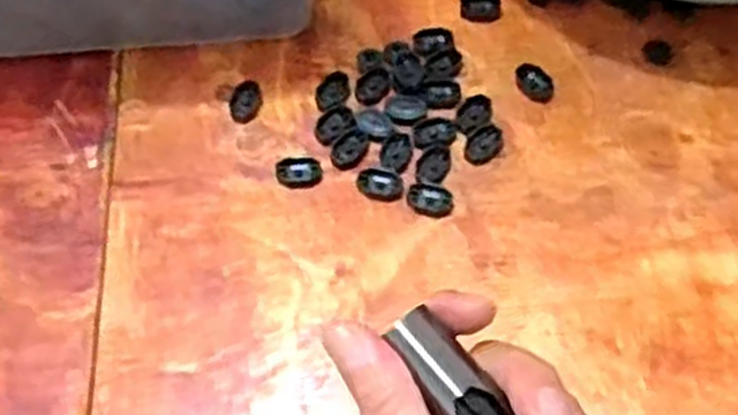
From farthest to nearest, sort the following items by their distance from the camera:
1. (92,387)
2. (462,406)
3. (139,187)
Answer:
(139,187), (92,387), (462,406)

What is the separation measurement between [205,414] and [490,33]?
24.5 cm

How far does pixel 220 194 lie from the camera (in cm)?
44.6

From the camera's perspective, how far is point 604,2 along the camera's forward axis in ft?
1.606

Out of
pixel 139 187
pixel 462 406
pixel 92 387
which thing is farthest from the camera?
pixel 139 187

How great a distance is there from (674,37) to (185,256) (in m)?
0.275

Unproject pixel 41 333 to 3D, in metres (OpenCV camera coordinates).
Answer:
(-0.149, 0.057, 0.418)

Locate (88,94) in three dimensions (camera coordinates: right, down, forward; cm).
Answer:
(-14.7, -5.9, 47.6)

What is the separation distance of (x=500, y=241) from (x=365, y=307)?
72 millimetres

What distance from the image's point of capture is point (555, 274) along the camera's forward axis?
0.426 metres

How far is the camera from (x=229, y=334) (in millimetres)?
413

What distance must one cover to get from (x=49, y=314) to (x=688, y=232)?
11.83 inches

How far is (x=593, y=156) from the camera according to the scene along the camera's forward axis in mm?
452

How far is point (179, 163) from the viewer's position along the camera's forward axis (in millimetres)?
455

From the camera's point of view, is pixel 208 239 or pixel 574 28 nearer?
pixel 208 239

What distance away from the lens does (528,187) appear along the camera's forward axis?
1.455 feet

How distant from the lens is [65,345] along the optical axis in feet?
1.362

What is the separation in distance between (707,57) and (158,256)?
11.77 inches

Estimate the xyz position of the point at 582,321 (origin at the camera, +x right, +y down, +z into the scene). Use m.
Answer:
(0.097, 0.051, 0.410)

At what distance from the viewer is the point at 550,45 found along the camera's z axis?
1.576 ft

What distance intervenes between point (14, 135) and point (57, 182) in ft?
0.130

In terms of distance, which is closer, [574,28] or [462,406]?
[462,406]

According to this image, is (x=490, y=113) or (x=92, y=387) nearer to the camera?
(x=92, y=387)
